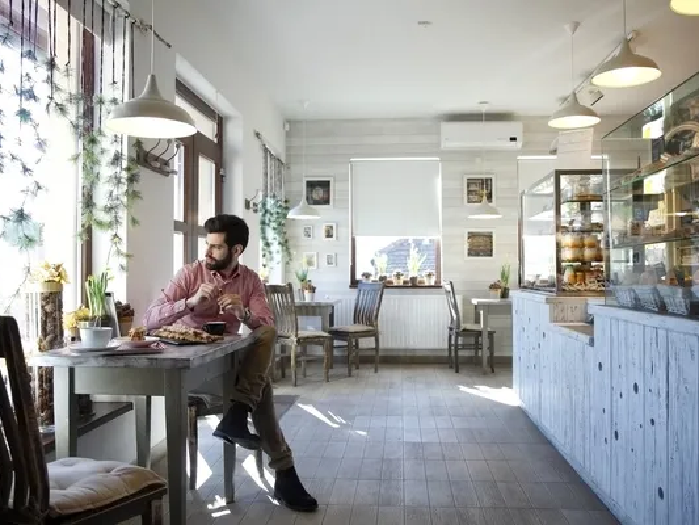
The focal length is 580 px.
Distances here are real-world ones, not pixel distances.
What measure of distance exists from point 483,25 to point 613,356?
319 cm

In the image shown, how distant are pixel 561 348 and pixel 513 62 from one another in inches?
129

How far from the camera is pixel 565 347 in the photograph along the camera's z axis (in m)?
3.33

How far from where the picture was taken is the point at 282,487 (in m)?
2.72

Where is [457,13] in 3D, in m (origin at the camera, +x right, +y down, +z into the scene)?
(0.84, -1.93, 4.51)

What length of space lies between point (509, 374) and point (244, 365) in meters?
4.47

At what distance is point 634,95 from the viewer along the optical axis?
6529 mm

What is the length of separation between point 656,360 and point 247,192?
4.22 meters

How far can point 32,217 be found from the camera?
2.36m

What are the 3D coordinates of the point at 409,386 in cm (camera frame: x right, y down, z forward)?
(60, 123, 576)

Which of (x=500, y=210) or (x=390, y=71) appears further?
(x=500, y=210)

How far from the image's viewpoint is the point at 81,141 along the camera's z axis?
2.88 meters

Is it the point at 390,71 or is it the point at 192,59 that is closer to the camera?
the point at 192,59

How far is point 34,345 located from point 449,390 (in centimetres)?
397

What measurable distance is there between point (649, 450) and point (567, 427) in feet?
3.71

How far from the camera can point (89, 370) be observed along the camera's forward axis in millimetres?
2099

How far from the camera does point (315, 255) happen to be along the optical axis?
754cm

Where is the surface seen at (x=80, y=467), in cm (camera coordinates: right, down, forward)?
(-80, 61, 174)

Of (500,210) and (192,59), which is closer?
(192,59)

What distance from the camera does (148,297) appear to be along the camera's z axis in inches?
136

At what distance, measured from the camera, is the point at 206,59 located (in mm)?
4427

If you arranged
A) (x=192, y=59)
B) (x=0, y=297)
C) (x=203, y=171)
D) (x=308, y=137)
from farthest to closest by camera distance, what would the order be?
(x=308, y=137) > (x=203, y=171) > (x=192, y=59) > (x=0, y=297)

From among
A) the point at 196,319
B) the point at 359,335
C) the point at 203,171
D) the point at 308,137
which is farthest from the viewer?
the point at 308,137
